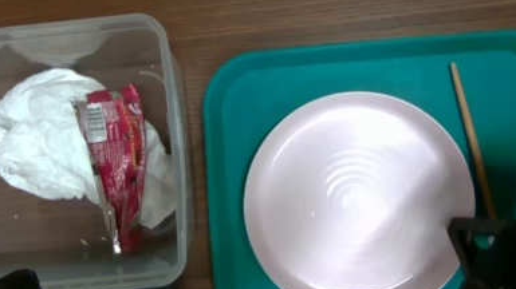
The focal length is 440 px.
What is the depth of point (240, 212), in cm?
38.4
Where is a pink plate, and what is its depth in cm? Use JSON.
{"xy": [361, 179], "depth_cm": 37.5}
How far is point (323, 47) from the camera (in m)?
0.37
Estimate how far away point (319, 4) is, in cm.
38.9
